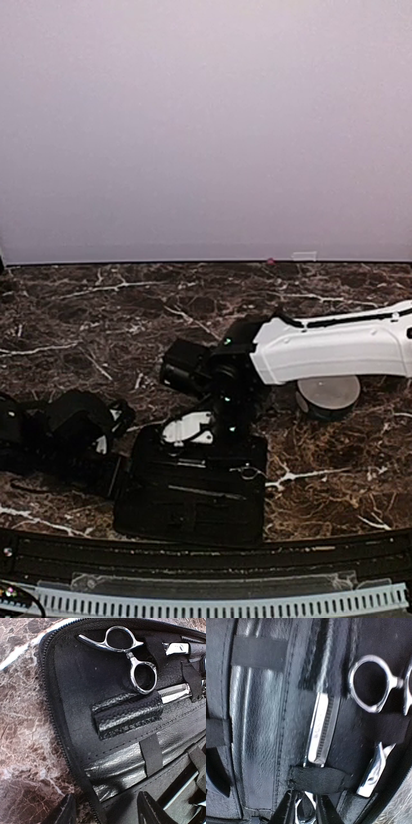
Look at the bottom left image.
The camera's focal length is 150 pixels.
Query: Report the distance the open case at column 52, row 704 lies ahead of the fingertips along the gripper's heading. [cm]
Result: 1.2 cm
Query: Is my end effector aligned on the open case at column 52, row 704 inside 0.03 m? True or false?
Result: False
